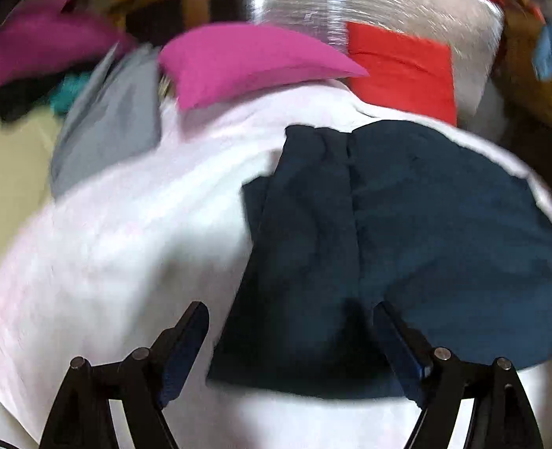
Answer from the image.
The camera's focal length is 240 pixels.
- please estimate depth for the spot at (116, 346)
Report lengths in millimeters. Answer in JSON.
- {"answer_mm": 157}
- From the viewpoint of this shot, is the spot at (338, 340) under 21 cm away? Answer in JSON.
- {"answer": true}
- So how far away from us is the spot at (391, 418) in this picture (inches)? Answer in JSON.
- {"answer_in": 4.7}
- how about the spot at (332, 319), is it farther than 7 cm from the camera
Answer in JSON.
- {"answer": true}
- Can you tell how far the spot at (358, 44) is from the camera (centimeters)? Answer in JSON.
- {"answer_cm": 60.5}
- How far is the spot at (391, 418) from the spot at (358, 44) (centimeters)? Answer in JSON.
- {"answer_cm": 91.2}
